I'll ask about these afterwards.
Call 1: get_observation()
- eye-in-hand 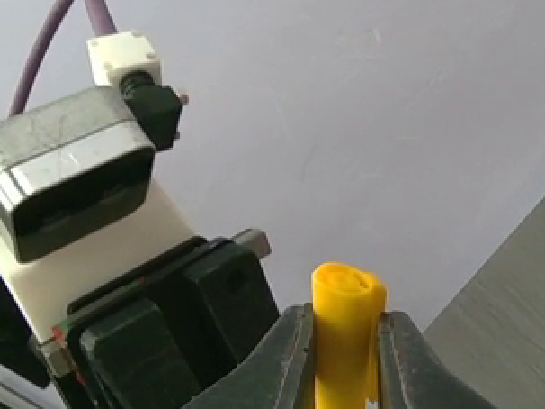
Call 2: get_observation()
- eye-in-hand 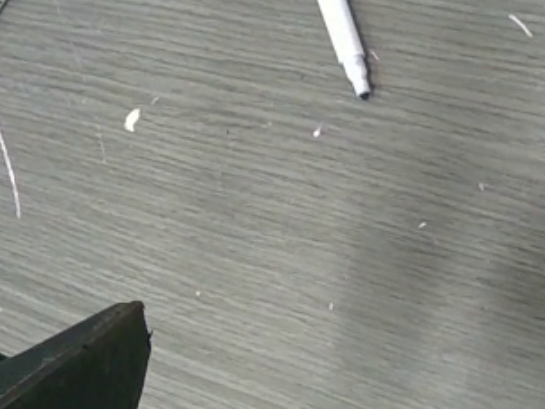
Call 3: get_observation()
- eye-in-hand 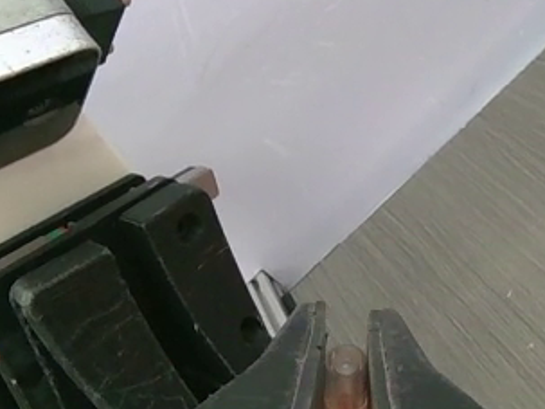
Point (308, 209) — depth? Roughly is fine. 821 millimetres
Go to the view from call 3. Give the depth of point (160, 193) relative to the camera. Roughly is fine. 188 millimetres
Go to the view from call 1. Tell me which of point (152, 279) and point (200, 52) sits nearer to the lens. Point (152, 279)
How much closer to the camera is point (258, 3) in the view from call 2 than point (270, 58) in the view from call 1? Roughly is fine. 523 millimetres
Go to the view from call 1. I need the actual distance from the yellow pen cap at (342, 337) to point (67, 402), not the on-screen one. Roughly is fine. 116 millimetres
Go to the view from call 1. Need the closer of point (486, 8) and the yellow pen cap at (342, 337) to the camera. The yellow pen cap at (342, 337)
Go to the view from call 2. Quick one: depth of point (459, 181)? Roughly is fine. 226 millimetres
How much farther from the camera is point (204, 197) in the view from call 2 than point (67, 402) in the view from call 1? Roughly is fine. 51 millimetres
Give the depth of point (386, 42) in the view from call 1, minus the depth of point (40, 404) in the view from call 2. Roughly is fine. 682 millimetres
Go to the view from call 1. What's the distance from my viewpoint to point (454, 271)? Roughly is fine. 858 millimetres
